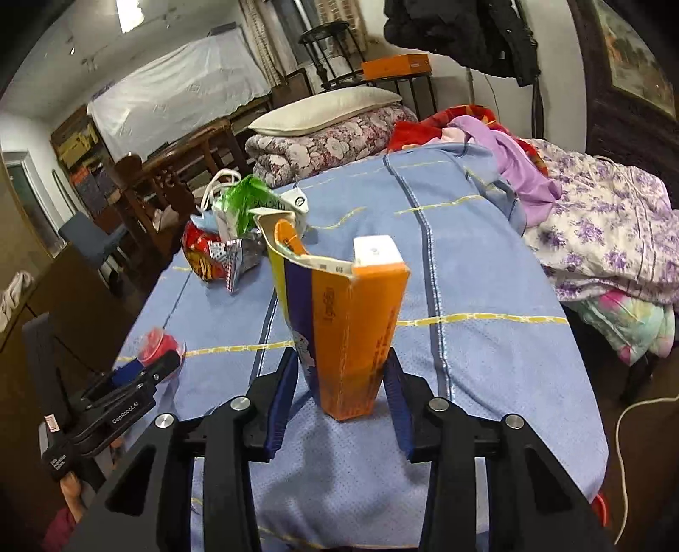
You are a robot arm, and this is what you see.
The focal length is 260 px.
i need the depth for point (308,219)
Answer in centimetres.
That's 32.4 centimetres.

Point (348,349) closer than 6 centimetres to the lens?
No

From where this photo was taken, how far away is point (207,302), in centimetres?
About 27.2 centimetres.

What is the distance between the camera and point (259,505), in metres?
That's 0.110 metres.

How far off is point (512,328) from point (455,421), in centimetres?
I get 11.3 centimetres.

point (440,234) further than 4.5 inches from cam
Yes

